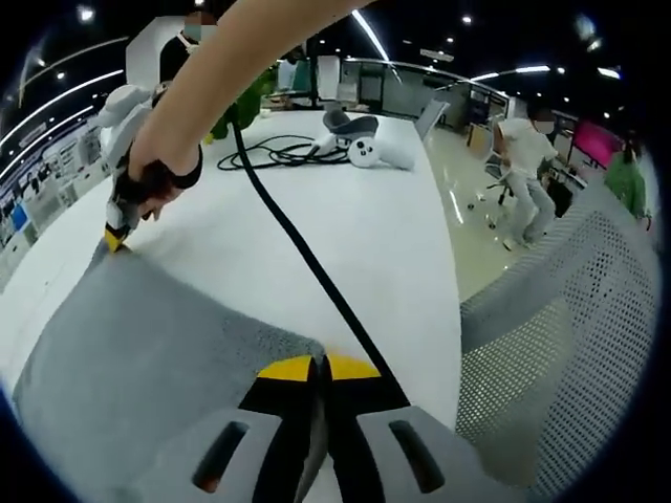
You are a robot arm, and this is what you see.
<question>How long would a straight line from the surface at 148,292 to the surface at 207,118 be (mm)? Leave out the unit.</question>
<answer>178</answer>
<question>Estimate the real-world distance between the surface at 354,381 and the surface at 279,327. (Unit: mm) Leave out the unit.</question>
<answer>96</answer>
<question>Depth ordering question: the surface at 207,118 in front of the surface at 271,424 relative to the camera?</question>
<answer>No</answer>
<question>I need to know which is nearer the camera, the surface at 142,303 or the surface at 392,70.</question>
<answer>surface at 142,303</answer>
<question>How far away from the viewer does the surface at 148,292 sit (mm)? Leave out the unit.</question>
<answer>173</answer>
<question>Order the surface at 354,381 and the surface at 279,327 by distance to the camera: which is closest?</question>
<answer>surface at 354,381</answer>
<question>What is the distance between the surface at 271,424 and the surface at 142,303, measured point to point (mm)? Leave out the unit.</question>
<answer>205</answer>
